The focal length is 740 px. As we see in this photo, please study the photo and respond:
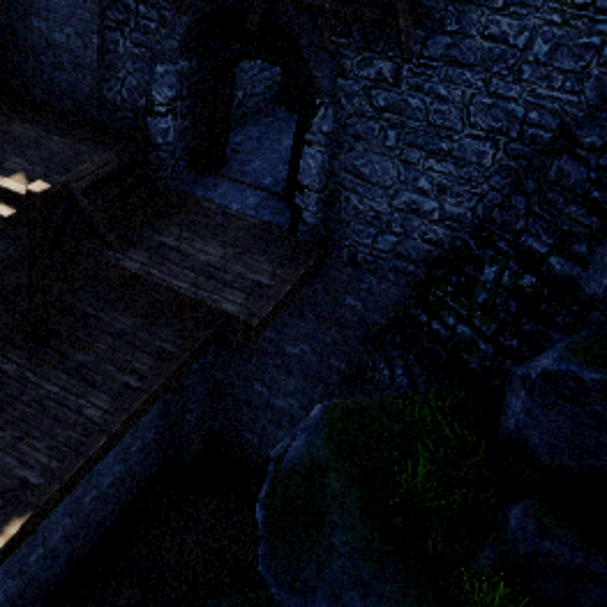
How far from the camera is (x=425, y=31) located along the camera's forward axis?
36.7ft

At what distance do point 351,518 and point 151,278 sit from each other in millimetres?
4713

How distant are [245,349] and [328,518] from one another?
576 centimetres

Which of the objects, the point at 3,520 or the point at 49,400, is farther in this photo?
the point at 49,400

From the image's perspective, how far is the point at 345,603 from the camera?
33.3ft

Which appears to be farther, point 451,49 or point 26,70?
point 26,70

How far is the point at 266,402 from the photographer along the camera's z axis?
16287 millimetres

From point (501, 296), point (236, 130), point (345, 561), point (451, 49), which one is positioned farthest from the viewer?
point (236, 130)

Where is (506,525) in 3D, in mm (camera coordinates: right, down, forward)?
(2501, 2755, 10106)

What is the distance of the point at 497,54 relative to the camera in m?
11.0

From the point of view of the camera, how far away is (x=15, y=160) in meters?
12.6

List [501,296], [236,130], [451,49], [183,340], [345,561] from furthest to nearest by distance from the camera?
[236,130]
[183,340]
[501,296]
[451,49]
[345,561]

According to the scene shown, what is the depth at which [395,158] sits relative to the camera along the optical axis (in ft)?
40.7

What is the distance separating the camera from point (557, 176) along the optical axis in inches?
443

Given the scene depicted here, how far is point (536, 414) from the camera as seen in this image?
10.1m

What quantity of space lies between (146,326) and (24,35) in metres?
6.46

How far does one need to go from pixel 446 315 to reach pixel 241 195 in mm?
4672

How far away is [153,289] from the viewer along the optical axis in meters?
15.5

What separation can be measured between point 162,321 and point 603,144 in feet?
27.6

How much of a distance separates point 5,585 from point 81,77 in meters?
9.39

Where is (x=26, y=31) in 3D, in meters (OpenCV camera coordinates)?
(-5.64, -5.56, 14.01)

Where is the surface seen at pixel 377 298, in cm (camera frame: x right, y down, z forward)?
(128, -14, 1380)

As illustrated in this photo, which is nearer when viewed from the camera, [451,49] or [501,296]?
[451,49]
